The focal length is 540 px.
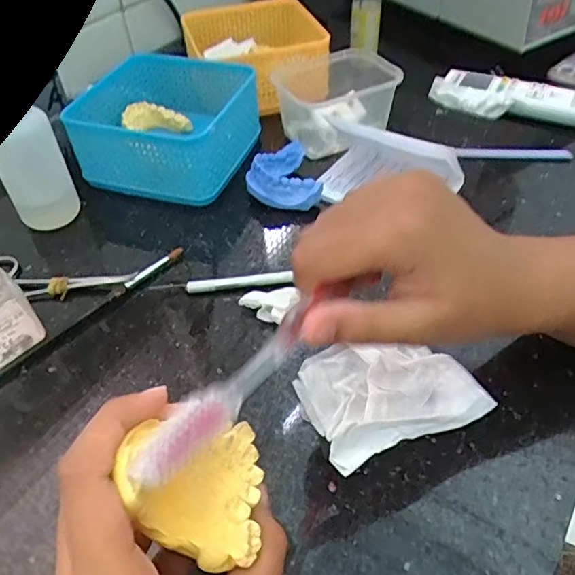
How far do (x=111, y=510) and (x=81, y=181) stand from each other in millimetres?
373

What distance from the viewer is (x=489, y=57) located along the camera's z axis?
2.353ft

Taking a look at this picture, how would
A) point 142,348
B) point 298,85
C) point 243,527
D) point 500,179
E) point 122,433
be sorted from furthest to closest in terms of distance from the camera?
point 298,85 → point 500,179 → point 142,348 → point 243,527 → point 122,433

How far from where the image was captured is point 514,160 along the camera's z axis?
1.589 feet

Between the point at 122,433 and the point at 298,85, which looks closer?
the point at 122,433

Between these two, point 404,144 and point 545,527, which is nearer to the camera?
point 545,527

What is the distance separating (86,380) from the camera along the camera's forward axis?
332 millimetres

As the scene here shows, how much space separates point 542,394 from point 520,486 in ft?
0.201

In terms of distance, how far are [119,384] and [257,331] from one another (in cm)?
9.1

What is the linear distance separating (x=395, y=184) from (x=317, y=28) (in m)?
0.399

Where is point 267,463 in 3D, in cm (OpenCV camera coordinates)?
(-1.1, 9.5, 29.0)

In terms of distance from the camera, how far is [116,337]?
0.354m

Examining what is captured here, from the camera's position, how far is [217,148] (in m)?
0.438

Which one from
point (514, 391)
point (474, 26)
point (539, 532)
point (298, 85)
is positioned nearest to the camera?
point (539, 532)

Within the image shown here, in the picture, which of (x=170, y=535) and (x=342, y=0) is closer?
(x=170, y=535)

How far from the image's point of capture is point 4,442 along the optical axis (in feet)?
0.996

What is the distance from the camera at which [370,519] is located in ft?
0.877

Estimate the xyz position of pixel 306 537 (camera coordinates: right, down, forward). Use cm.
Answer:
(0.9, 12.2, 26.2)

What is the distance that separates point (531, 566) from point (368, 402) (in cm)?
11.0

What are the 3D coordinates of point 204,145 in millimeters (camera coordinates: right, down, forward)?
(-64, -110, 417)

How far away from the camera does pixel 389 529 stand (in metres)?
0.264

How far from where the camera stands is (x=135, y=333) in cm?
35.5

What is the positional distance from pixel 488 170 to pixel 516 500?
11.84 inches
